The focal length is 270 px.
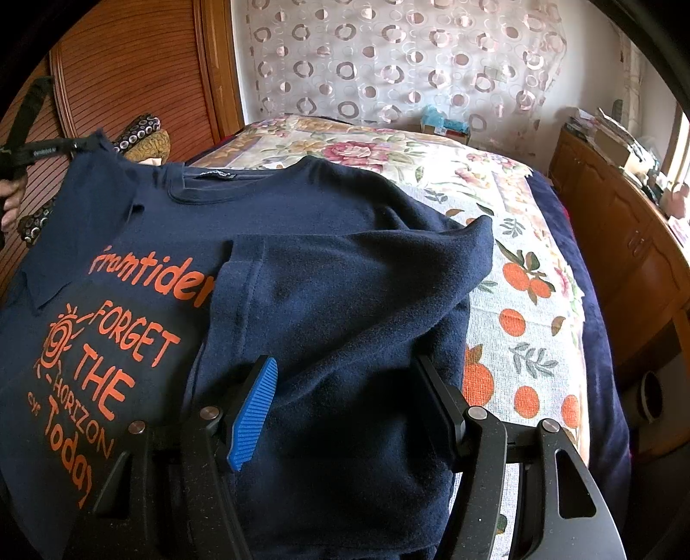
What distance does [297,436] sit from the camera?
9.6cm

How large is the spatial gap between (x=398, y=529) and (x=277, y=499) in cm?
4.5

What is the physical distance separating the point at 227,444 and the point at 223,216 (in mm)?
177

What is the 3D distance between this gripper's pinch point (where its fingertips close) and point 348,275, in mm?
48

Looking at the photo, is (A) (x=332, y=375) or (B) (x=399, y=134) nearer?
(A) (x=332, y=375)

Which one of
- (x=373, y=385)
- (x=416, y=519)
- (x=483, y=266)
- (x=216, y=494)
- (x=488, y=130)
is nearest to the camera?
(x=216, y=494)

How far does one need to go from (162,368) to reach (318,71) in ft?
6.741

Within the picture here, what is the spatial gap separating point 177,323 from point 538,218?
2.789 feet

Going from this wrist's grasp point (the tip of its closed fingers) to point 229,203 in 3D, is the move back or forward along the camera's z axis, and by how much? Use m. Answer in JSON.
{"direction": "forward", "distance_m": 0.074}

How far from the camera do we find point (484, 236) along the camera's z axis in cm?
14.5

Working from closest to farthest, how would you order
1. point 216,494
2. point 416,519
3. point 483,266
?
point 216,494 → point 416,519 → point 483,266

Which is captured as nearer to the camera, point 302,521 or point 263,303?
point 302,521

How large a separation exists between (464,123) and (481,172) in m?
0.949

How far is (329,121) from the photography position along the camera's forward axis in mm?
1097

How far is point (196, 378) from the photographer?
3.94 inches

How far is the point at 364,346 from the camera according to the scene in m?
0.110

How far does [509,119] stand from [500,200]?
1.254 meters

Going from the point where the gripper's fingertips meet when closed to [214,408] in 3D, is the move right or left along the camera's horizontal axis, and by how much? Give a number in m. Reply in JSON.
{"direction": "left", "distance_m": 0.041}

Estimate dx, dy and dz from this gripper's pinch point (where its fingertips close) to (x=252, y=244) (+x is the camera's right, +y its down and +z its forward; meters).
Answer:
(-0.055, -0.067, 0.023)

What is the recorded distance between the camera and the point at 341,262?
14.0 cm

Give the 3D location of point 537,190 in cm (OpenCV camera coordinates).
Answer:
(71.2, -39.5, 75.6)

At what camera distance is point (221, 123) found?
1005mm

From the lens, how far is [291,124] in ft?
3.420

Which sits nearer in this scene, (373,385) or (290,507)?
(290,507)

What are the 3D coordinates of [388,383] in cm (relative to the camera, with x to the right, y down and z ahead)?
(1.8, 3.5, 10.8)

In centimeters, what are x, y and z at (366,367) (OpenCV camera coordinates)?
(1.0, 2.9, 11.2)

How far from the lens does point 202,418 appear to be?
0.067m
